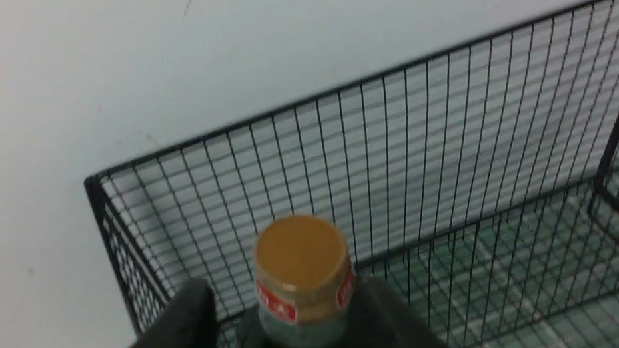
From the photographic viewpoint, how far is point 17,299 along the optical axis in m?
0.363

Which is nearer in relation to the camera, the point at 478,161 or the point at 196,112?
the point at 196,112

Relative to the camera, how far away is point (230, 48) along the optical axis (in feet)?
1.032

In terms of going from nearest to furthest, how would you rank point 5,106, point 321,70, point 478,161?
1. point 5,106
2. point 321,70
3. point 478,161

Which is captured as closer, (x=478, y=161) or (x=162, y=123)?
(x=162, y=123)

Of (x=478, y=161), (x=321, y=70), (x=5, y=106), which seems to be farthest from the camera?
(x=478, y=161)

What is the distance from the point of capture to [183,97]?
32.2 cm

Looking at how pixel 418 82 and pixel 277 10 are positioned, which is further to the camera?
pixel 418 82

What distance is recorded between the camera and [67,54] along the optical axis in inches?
10.91

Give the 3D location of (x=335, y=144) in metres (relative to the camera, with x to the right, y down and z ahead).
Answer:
(0.017, -0.020, 0.406)

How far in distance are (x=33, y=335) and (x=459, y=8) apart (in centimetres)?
34.4

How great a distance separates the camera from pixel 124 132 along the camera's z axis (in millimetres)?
319

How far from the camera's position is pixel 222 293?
18.44 inches

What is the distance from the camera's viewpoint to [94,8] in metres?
0.269

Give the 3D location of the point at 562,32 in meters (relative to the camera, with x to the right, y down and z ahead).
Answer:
(0.172, -0.097, 0.425)

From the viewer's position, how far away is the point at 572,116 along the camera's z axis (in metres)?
0.503

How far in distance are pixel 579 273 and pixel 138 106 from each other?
1.280 ft

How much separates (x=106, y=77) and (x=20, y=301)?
0.165 m

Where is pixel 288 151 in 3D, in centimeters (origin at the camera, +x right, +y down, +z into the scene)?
(-1.4, -1.5, 38.9)

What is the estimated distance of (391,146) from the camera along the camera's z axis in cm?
43.6

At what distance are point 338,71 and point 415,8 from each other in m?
0.056

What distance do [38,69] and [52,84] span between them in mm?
10

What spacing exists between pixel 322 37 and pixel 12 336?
0.909 feet
